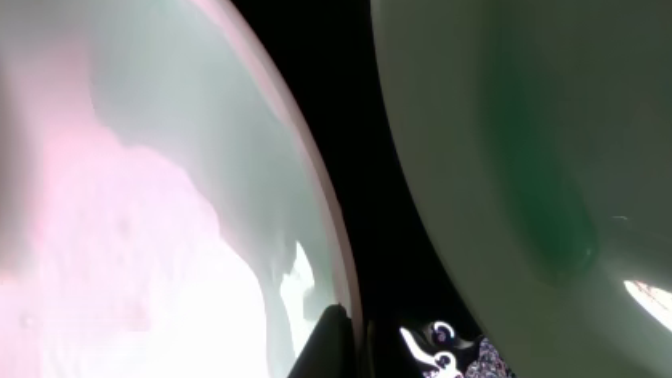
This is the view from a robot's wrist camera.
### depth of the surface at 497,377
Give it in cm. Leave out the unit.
10

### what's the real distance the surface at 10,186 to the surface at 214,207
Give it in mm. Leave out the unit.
52

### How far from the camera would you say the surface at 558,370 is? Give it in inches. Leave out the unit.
4

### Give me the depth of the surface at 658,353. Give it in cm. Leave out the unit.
9

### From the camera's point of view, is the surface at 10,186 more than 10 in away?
Nope

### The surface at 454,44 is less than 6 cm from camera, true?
Nope

